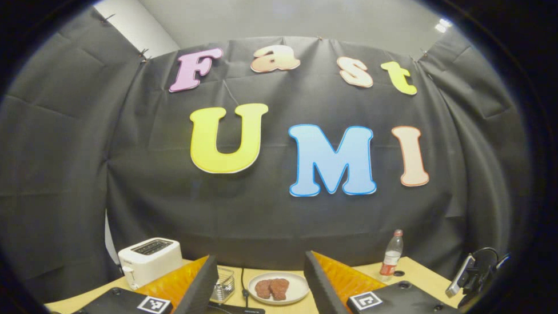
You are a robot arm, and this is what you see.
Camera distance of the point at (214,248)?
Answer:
63.4 cm.
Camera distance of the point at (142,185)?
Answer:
66.1 cm.
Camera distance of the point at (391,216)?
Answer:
67.2 cm.
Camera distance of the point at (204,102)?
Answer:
78.8 cm.
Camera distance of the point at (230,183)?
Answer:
69.2 cm.
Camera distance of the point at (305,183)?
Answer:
70.7 cm.
